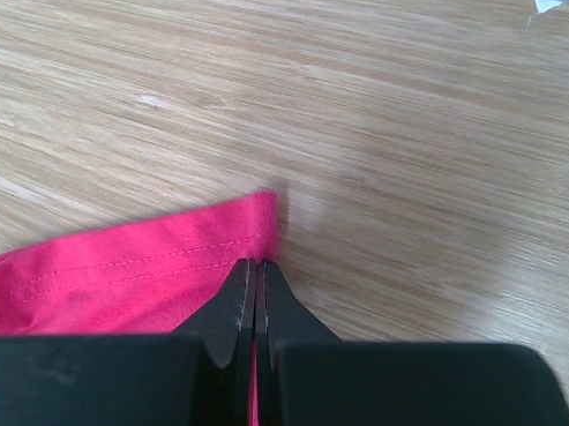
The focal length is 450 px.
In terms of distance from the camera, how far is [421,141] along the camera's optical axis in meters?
0.14

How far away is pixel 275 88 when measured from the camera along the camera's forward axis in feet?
0.49

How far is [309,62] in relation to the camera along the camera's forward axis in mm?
145

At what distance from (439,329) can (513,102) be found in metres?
0.07

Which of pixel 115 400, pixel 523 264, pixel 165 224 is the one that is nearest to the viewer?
pixel 115 400

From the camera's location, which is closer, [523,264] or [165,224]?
[523,264]

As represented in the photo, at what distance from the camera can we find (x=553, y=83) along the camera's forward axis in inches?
4.95

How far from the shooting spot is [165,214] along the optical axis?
165 mm

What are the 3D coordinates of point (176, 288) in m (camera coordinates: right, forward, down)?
(-0.041, 0.168, 0.028)

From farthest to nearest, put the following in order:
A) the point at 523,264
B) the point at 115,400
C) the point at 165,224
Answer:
the point at 165,224
the point at 523,264
the point at 115,400

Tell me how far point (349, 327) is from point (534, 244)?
0.06m

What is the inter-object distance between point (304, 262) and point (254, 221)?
0.02m

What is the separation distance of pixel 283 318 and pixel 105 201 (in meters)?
0.11

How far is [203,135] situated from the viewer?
0.518 ft

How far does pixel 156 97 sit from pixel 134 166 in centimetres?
2.7

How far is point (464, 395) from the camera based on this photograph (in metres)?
0.03

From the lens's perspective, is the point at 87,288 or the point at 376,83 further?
the point at 87,288

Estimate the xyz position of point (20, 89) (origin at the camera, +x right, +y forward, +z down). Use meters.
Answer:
(-0.110, 0.182, -0.051)

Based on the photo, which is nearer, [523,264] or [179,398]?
[179,398]

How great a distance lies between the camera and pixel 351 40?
14.1 cm

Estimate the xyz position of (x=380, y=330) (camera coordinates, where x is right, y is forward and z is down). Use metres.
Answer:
(0.030, 0.144, 0.037)

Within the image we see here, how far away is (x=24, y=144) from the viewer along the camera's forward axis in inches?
7.20

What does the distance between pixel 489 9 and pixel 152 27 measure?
0.11 metres
